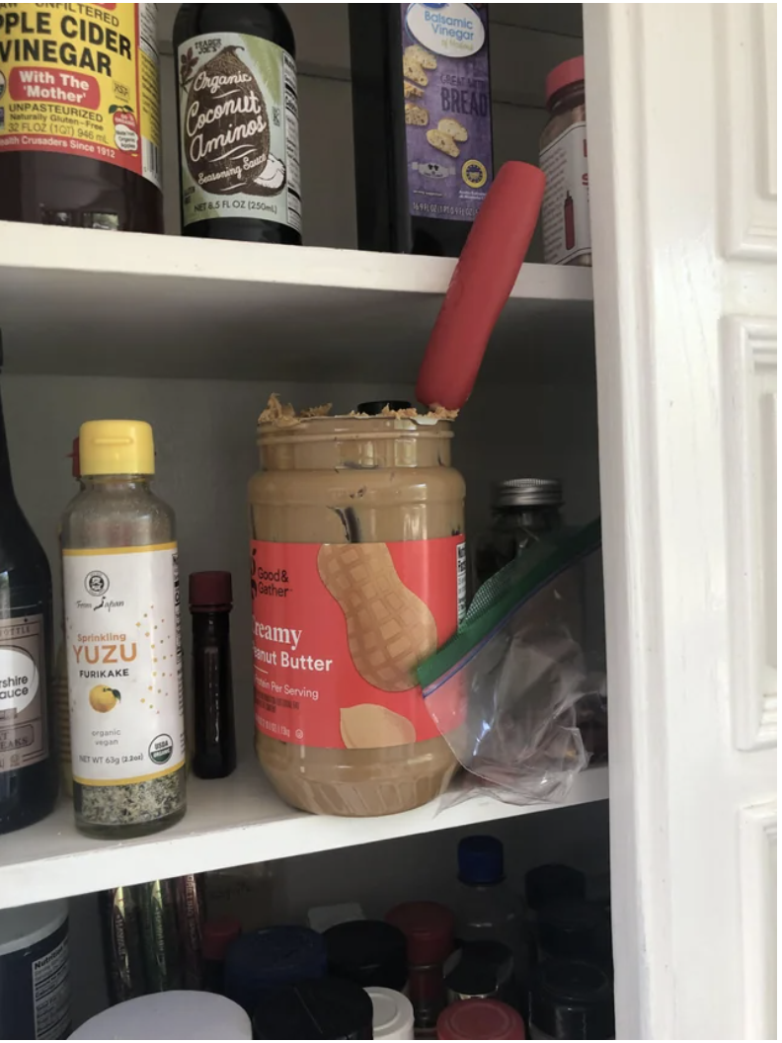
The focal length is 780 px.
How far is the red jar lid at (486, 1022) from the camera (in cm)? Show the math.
Opposite edges: (437, 1021), (523, 1021)
True size ≈ 6.0 cm
Apparent size = 523 − 437 = 86 px
Depth = focal length × true size / apparent size = 780 × 6.0 / 86 = 54.4 cm
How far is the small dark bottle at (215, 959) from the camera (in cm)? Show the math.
Opposite edges: (226, 917), (205, 989)
True size ≈ 5.9 cm
Apparent size = √((226 − 205)² + (989 − 917)²) = 75 px
Depth = focal length × true size / apparent size = 780 × 5.9 / 75 = 61.4 cm
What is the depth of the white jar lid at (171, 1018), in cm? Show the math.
Opposite edges: (70, 1034), (252, 1034)
True size ≈ 11.6 cm
Apparent size = 252 − 70 = 182 px
Depth = focal length × true size / apparent size = 780 × 11.6 / 182 = 49.7 cm
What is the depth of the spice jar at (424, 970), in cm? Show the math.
Opposite edges: (403, 903), (435, 1037)
True size ≈ 11.6 cm
Apparent size = √((435 − 403)² + (1037 − 903)²) = 138 px
Depth = focal length × true size / apparent size = 780 × 11.6 / 138 = 65.6 cm
